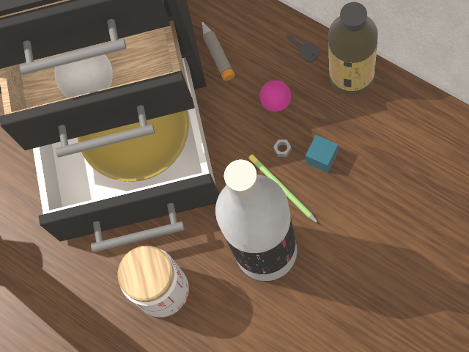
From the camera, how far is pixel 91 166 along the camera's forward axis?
3.664ft

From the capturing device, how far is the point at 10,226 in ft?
3.80

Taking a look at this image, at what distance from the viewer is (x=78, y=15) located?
933mm

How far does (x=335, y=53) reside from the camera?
1.06m

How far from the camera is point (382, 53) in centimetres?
186.1

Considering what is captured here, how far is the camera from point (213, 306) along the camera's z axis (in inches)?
43.24

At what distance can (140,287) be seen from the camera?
1005 millimetres

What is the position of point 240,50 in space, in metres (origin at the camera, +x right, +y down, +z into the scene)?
(0.008, -0.165, 1.198)

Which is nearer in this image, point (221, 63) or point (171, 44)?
point (171, 44)

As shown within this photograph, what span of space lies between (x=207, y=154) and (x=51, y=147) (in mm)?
206

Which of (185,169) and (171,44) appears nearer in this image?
(171,44)

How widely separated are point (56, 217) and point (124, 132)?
134mm

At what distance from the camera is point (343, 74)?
1106 mm

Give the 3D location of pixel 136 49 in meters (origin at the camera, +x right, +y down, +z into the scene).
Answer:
(-0.118, -0.152, 1.095)

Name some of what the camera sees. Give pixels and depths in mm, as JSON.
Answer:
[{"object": "cube", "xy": [322, 153], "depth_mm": 1111}, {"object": "jar", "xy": [153, 281], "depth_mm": 1005}]

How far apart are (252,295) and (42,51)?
378 mm

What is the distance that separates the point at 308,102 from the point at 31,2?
39.9 cm

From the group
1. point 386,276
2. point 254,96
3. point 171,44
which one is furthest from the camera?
point 254,96
